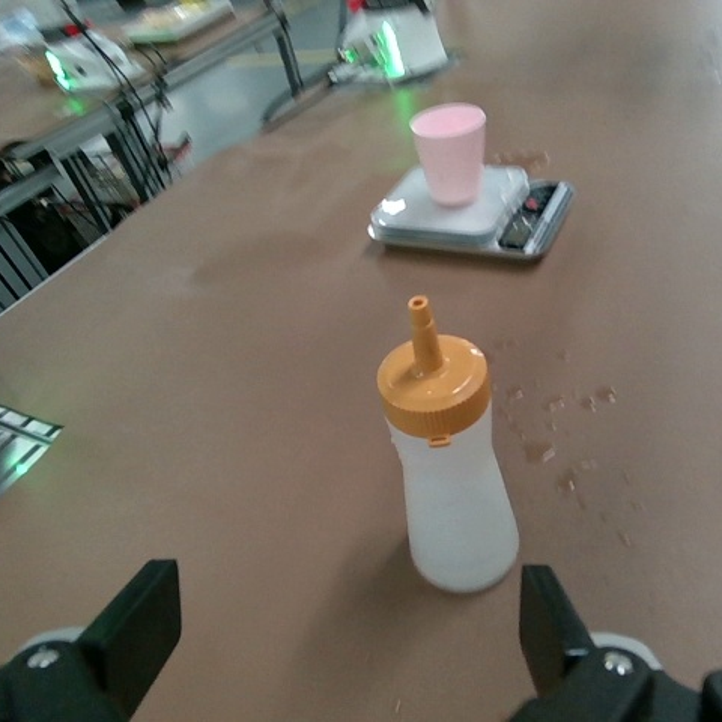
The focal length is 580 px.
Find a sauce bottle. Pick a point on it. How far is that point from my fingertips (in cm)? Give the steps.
Where the fingertips would meet: pixel (354, 575), depth ≈ 16.4 cm
Sauce bottle: pixel (450, 467), depth ≈ 28.9 cm
Ahead = object depth - fingertip depth = 28.9 - 16.4 = 12.5 cm
Right of the fingertips ≈ 3.9 cm
Down from the fingertips ≈ -0.9 cm
Total distance = √(ahead² + right² + down²) = √(12.5² + 3.9² + (-0.9)²) = 13.1 cm
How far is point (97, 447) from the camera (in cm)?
51.4
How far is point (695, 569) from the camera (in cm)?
34.3
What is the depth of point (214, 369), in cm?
56.3
